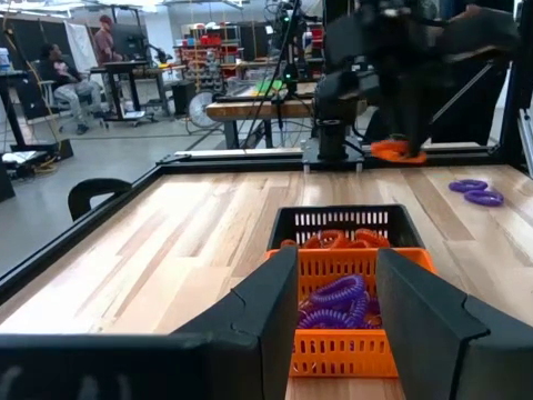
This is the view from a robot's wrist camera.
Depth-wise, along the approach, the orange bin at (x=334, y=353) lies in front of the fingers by 4.6 in.
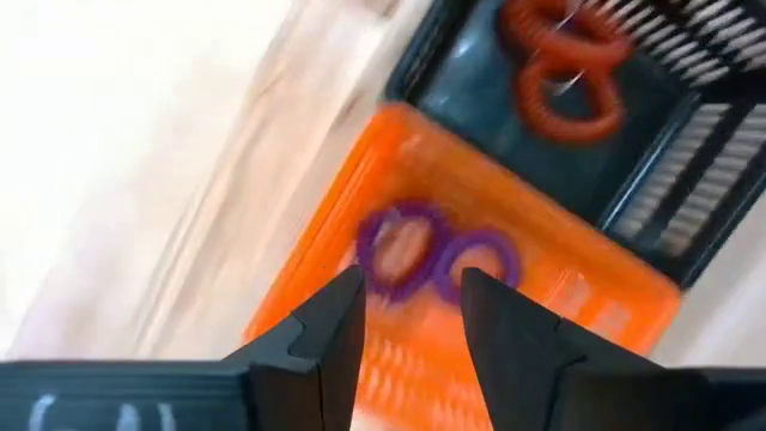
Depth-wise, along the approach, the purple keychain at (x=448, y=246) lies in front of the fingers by 3.7 in.
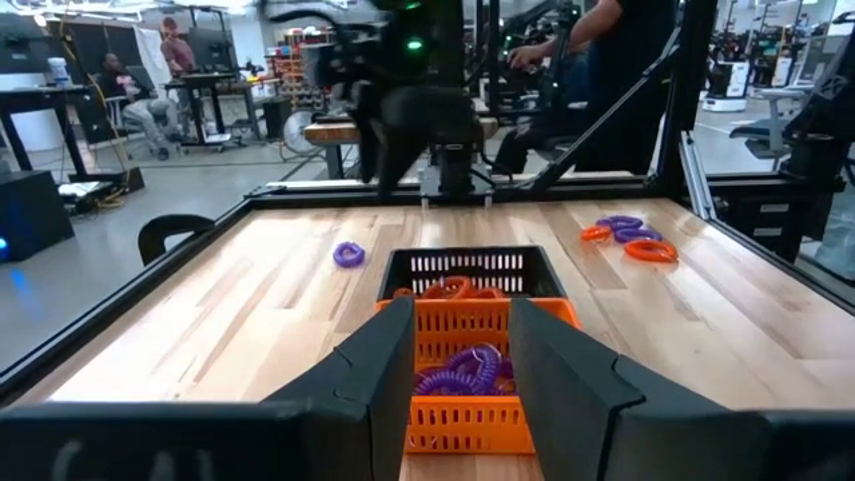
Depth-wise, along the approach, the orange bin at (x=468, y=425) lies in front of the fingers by 4.6 in.
